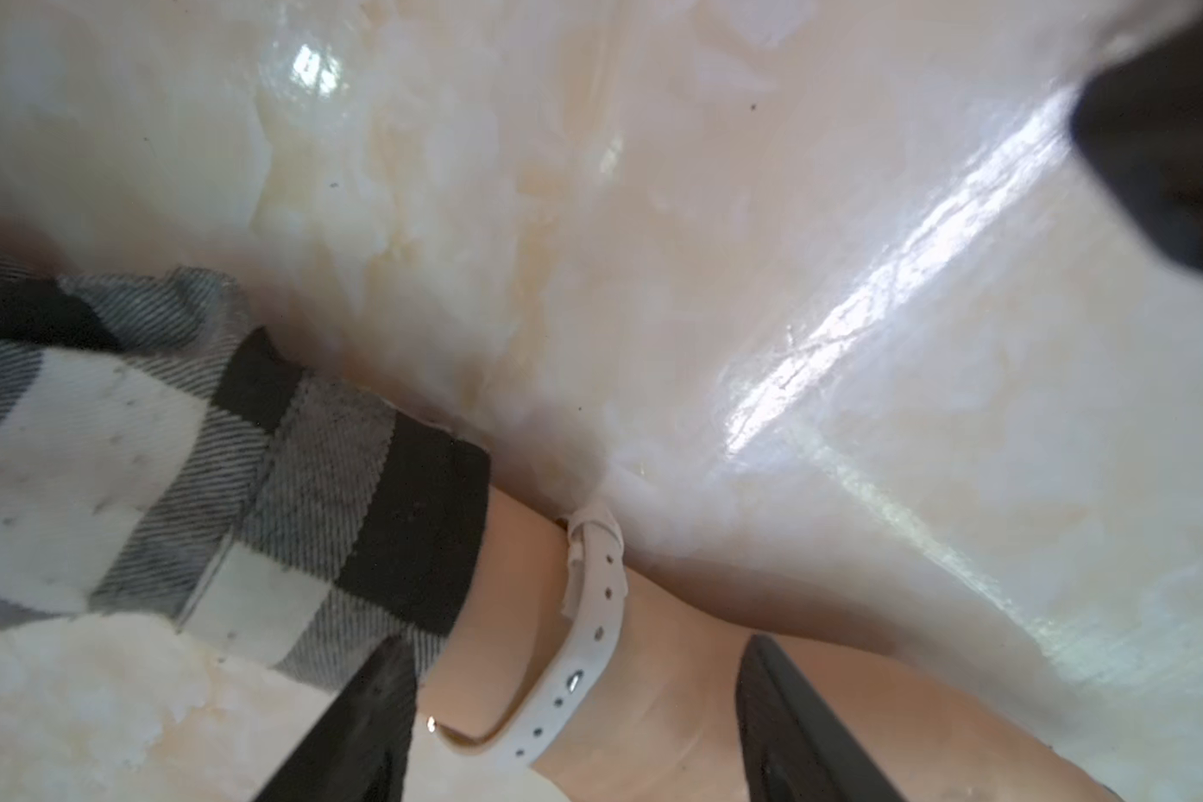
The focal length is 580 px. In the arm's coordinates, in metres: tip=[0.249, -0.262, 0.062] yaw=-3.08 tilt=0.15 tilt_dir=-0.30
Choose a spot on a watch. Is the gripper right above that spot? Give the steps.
Watch: pixel (590, 627)
Going straight down, the gripper lands at: (615, 468)
Gap right in the picture ~ -0.002 m
Gap up in the picture ~ -0.013 m
Picture right, in the arm's axes = (cos(yaw), sin(yaw)) = (cos(-3.08), sin(-3.08)) = (-0.998, -0.062)
Picture up, in the arm's axes = (-sin(yaw), cos(yaw)) = (0.062, -0.998)
Move = gap right * picture right + gap up * picture up = -0.002 * (-0.998, -0.062) + (-0.013) * (0.062, -0.998) = (0.001, 0.013) m
Goal = tip + move = (0.249, -0.262) + (0.001, 0.013) = (0.250, -0.249) m
Length of the move = sqrt(0.001**2 + 0.013**2) = 0.013 m
Lined up (within 0.02 m)? 0.013 < 0.02, so yes
